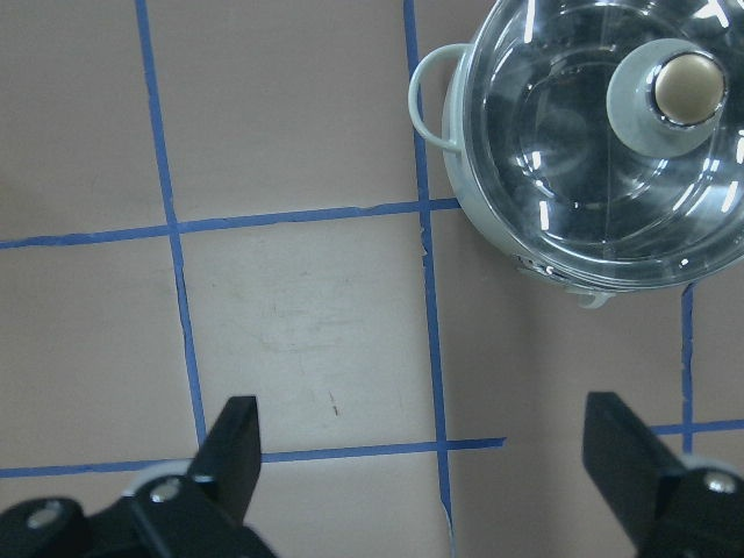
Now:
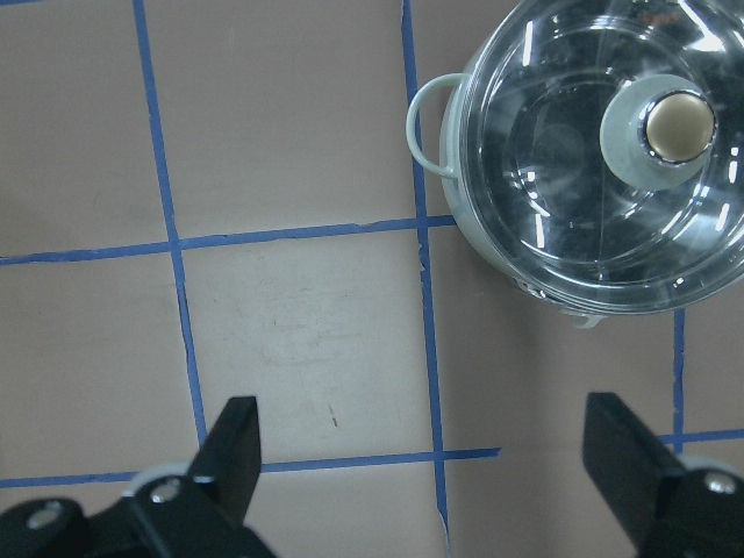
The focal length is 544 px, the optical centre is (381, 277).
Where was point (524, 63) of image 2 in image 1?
[527, 40]
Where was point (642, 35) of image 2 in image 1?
[644, 11]
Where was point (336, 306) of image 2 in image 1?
[337, 291]
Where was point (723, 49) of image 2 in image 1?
[731, 20]
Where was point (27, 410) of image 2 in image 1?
[22, 398]
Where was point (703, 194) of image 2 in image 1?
[713, 168]
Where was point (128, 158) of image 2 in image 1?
[127, 140]
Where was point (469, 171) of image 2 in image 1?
[472, 142]
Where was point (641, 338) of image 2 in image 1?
[648, 324]
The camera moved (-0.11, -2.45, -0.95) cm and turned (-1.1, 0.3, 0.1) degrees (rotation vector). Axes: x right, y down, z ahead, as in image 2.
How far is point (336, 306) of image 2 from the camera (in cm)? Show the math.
Same point in image 1: (337, 291)
Lens distortion: small
With the camera's turn undone = (337, 291) rotated by (1.1, -0.3, -0.1) degrees = (334, 281)
Disparity in y = 281 - 306 = -25 px
Pixels from centre = 281 - 277 = 4 px
Depth = (focal length · move down - pixels from centre · move ahead) / disparity = (544 · (-2.45) - 4 · (-0.95)) / (-25) = (-1332.8 - (-3.8)) / (-25) = -1329 / (-25) = 53.2 cm
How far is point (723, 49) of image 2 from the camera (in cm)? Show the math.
Same point in image 1: (731, 20)
Lens distortion: small
With the camera's turn undone = (731, 20) rotated by (1.1, -0.3, -0.1) degrees = (730, 7)
Disparity in y = 7 - 49 = -42 px
Pixels from centre = 7 - 277 = -270 px
Depth = (focal length · move down - pixels from centre · move ahead) / disparity = (544 · (-2.45) - (-270) · (-0.95)) / (-42) = (-1332.8 - 256.5) / (-42) = -1589.3 / (-42) = 37.8 cm
